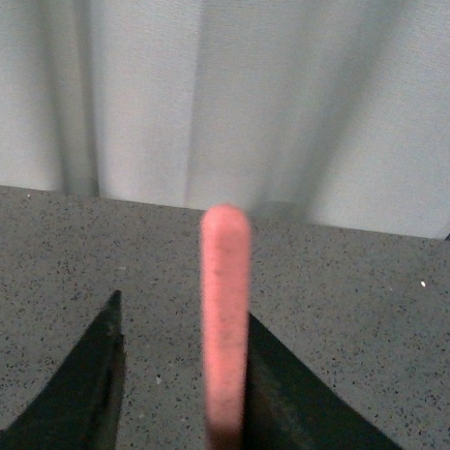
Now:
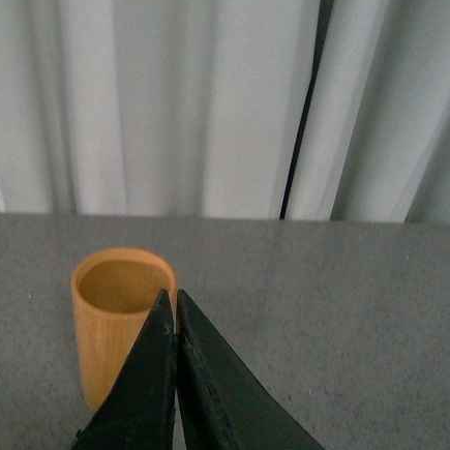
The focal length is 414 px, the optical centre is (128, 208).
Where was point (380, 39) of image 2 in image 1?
out of view
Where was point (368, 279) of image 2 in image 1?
out of view
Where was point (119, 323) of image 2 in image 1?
out of view
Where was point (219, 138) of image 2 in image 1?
[402, 93]
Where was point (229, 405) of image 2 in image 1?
on the gripper
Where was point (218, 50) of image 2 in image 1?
out of view
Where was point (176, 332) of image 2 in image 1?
on the gripper
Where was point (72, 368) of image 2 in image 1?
out of view
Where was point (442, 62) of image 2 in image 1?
out of view
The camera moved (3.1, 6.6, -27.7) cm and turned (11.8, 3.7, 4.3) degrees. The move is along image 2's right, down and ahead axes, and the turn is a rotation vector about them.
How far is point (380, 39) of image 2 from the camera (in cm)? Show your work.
Match in image 1: out of view, so can't triangulate
Depth ~ 50.6 cm
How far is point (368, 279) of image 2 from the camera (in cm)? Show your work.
Match in image 1: out of view, so can't triangulate
Depth ~ 51.2 cm
